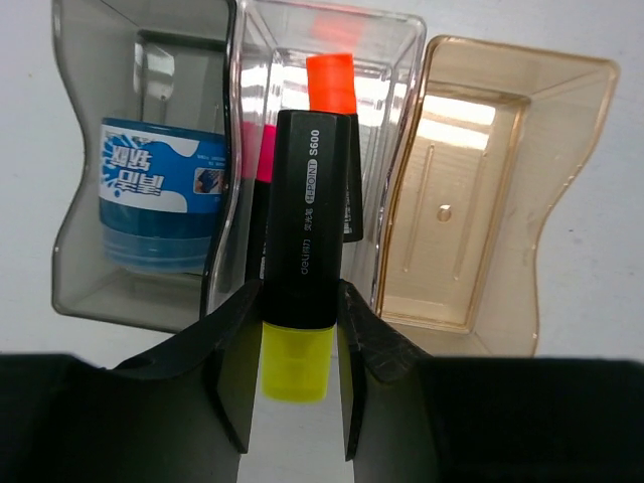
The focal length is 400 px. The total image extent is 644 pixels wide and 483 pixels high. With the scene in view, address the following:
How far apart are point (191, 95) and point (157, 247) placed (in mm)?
101

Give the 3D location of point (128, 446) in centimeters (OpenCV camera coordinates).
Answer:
(-2.7, 2.9, 5.6)

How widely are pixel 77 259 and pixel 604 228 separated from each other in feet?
0.992

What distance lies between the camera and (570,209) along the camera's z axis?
0.779 feet

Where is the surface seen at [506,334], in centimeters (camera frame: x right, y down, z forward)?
(10.7, 4.9, 21.7)

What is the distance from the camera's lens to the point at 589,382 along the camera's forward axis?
0.033m

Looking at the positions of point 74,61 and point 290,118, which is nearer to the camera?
point 290,118

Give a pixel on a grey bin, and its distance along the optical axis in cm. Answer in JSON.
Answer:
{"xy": [89, 292], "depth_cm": 21.1}

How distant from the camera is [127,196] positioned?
183 millimetres

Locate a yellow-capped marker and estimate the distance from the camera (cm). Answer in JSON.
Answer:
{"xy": [303, 231], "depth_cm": 13.7}

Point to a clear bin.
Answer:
(397, 101)

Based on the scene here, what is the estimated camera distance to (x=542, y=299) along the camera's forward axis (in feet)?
0.821

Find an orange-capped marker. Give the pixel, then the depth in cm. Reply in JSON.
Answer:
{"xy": [331, 85], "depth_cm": 21.3}

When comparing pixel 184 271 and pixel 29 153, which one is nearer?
pixel 184 271

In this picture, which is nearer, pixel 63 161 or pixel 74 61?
pixel 74 61

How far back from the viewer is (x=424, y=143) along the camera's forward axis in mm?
234

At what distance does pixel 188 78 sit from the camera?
0.234 metres

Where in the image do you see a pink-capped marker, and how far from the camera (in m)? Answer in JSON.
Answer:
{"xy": [264, 151], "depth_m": 0.224}

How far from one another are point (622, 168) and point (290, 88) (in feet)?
0.662

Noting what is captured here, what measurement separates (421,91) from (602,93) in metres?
0.077

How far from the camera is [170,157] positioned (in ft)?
0.593

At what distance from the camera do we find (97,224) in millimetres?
205

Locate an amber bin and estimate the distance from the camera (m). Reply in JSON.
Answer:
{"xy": [473, 201], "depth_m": 0.240}
